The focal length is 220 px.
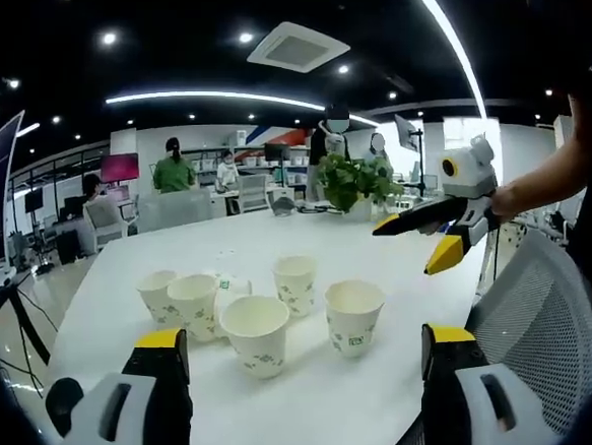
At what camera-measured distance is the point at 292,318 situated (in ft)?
1.044

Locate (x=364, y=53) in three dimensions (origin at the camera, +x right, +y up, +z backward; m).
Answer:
(1.064, 2.754, -2.549)

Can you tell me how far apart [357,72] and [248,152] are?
3.625 m

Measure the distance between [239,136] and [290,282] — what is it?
5582mm

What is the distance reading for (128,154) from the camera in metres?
2.143

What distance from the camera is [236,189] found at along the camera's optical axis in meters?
4.038

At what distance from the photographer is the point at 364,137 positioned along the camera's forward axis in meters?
6.226

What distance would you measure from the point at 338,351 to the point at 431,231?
0.217 meters

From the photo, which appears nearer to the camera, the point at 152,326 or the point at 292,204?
the point at 152,326

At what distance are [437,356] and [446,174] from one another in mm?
253

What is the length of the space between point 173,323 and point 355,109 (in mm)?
6290

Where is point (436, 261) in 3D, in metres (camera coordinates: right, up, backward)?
(0.127, -0.035, -0.162)

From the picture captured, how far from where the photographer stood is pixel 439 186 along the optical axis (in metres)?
4.427

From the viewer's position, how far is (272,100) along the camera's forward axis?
3.964 meters

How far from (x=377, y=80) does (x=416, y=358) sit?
476.2 centimetres

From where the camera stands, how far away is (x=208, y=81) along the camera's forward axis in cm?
301.5

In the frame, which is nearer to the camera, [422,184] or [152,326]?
[152,326]

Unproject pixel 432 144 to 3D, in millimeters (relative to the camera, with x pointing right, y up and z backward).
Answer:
(3708, 2175, -4769)

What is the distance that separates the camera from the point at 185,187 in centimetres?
227.1

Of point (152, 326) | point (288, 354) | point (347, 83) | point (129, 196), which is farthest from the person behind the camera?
point (347, 83)

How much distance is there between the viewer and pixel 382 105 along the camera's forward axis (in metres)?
4.838

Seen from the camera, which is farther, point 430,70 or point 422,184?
point 430,70

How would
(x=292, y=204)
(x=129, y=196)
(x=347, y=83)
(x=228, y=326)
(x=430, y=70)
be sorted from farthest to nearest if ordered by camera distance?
1. (x=347, y=83)
2. (x=430, y=70)
3. (x=129, y=196)
4. (x=292, y=204)
5. (x=228, y=326)
